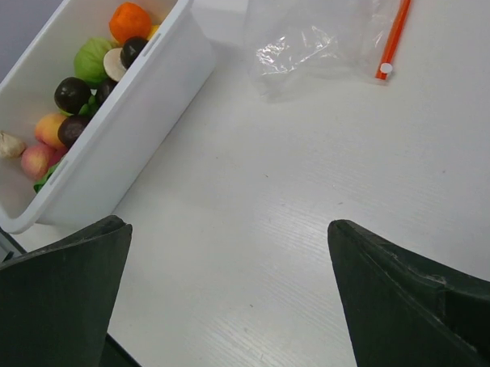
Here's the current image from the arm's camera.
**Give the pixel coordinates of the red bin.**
I don't see a red bin.

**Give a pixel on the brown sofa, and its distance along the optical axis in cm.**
I don't see a brown sofa.

